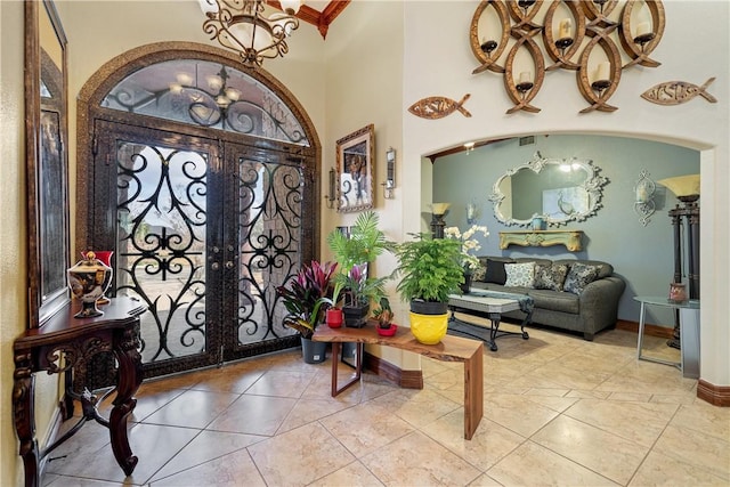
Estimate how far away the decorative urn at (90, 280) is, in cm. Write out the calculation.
Edges: (90, 251), (90, 318)
Real span ≈ 35.6 cm
Span in pixels = 318 - 251 = 67 px
Focal length ≈ 310 px
Distance from the camera = focal length · real span / span in pixels = 310 · 35.6 / 67 = 164.7 cm
